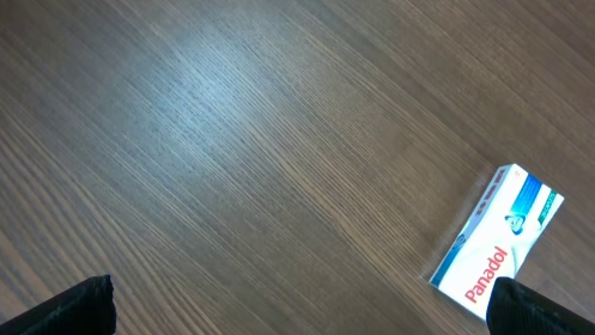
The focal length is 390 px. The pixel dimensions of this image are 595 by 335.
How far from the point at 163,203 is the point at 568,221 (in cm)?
34.8

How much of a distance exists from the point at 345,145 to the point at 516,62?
0.596 feet

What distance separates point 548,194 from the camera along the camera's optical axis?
1.023 ft

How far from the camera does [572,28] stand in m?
0.362

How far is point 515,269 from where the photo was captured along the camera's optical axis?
300 mm

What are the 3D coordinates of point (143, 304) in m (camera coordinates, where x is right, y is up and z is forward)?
(-0.121, -0.107, 0.307)

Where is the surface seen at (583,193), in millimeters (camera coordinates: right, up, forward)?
(257, -23, 342)

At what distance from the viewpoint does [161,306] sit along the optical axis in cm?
30.7

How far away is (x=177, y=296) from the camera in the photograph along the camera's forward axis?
1.014 ft

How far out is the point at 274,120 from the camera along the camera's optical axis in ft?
1.088

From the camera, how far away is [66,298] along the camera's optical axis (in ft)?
0.262

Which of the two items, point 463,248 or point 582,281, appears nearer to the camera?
point 463,248

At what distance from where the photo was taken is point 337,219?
1.065 ft

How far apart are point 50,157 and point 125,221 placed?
0.081m

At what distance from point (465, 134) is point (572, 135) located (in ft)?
0.339

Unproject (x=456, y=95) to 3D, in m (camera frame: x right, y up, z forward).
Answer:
(0.143, 0.065, 0.346)

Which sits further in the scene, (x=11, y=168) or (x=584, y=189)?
(x=584, y=189)

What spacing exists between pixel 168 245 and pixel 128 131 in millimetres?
100

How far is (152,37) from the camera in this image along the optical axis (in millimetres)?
334

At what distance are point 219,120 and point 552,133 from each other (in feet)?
0.980
